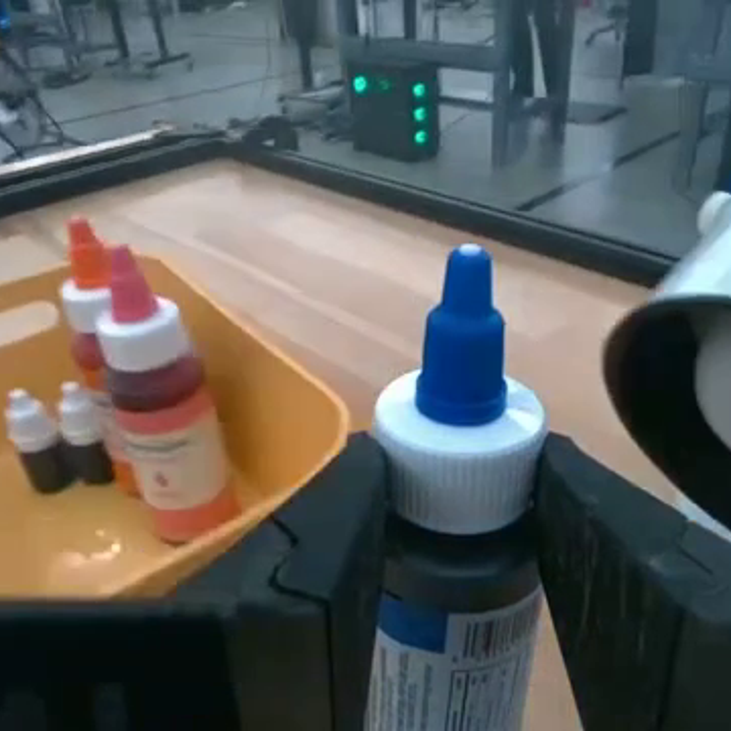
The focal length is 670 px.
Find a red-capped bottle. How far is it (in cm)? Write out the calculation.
Pixel: (163, 405)
Endpoints: (113, 406), (203, 379)
Size in pixels = √((203 − 113)² + (406 − 379)²) = 94 px
Actual size ≈ 3.1 cm
Depth = focal length × actual size ÷ size in pixels = 670 × 3.1 ÷ 94 = 22.1 cm
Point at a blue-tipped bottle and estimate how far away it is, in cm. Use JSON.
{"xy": [459, 427], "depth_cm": 9.7}
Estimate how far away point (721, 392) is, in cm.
18.1
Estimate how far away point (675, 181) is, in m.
3.225
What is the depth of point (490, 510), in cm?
9.6
